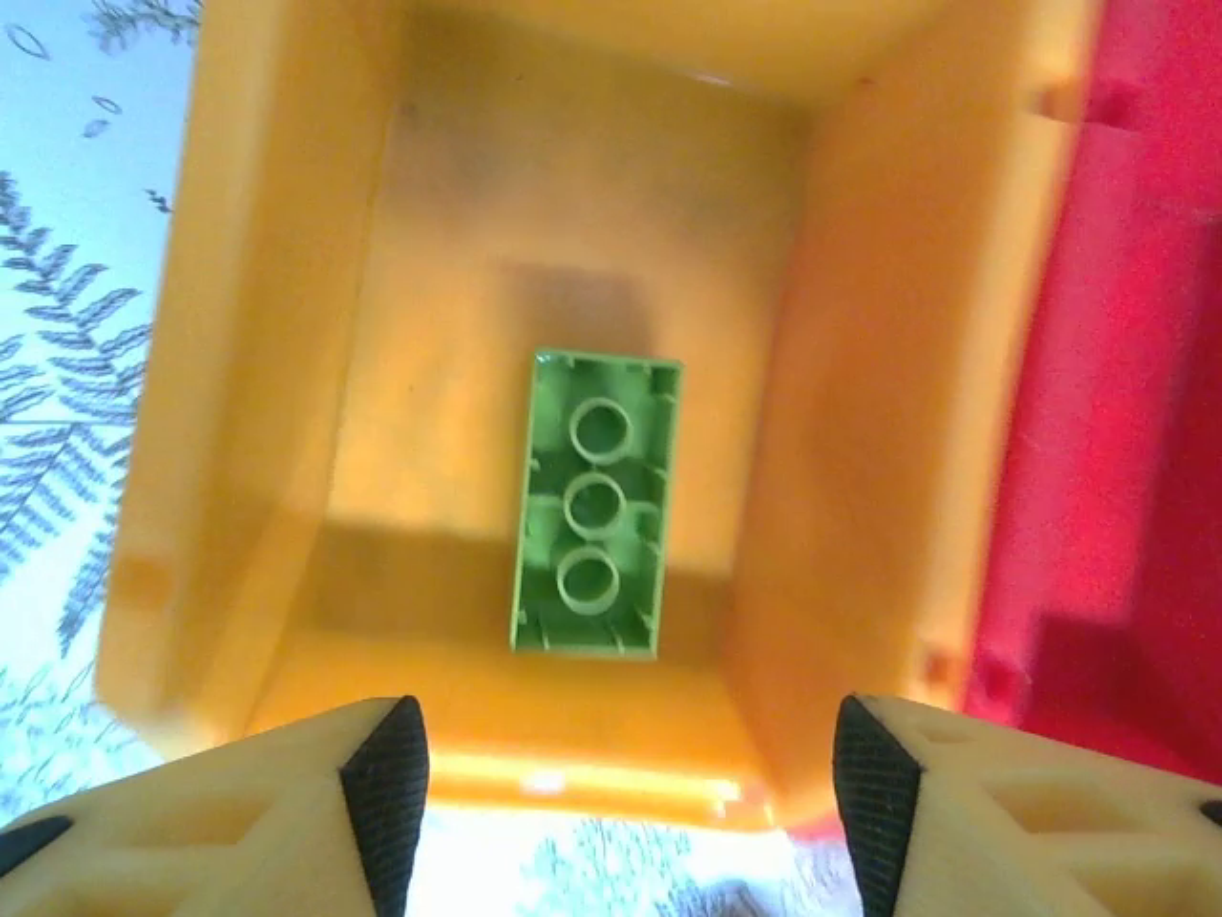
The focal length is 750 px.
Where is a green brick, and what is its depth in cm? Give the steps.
Position in the image: (604, 411)
Endpoints: (583, 652), (608, 357)
Size in the image = √((608 − 583)² + (652 − 357)²) = 296 px
Physical size ≈ 6.2 cm
Distance = focal length × physical size ÷ size in the image = 750 × 6.2 ÷ 296 = 15.7 cm
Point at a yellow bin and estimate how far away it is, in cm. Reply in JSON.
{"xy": [791, 199], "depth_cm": 18.0}
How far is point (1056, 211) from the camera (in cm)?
11.0
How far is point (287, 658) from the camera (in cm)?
15.0
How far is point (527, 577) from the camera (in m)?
0.159
